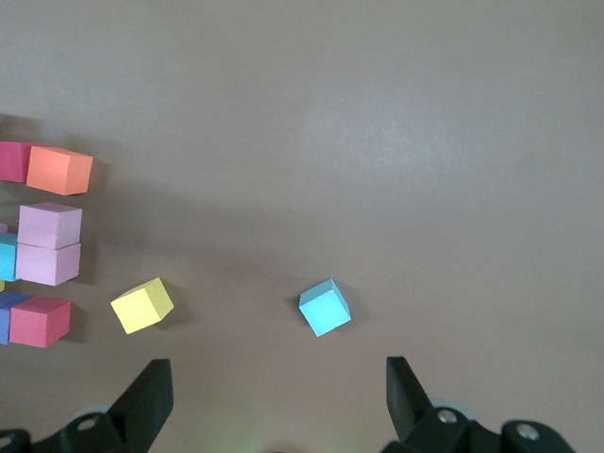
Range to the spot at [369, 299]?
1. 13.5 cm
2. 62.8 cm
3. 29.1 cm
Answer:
2.
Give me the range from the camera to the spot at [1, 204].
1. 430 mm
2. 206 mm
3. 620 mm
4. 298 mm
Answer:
3.
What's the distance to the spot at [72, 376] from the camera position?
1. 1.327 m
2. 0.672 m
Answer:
2.
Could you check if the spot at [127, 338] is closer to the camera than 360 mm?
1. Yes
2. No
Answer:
2.
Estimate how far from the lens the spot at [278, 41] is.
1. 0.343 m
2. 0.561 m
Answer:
2.
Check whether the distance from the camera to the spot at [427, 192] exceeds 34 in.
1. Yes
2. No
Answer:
2.
